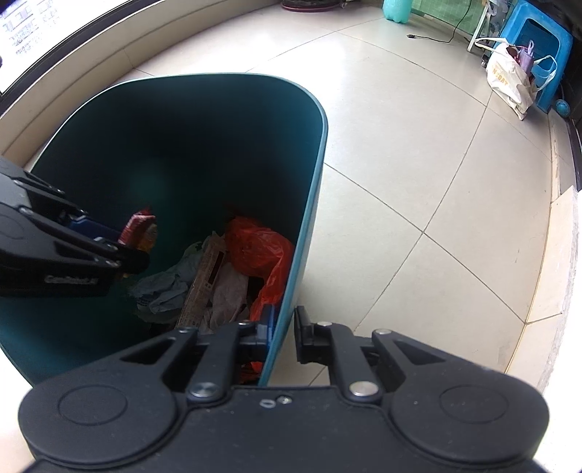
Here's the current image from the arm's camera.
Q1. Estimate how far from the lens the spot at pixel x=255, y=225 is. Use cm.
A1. 26.3 centimeters

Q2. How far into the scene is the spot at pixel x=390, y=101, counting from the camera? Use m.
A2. 0.523 meters

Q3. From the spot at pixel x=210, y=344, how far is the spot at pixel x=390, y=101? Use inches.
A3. 24.7 inches

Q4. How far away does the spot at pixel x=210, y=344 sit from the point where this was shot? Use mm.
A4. 78 millimeters

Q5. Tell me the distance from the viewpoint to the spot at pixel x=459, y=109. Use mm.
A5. 525 millimeters

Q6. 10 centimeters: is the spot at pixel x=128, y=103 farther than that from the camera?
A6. yes

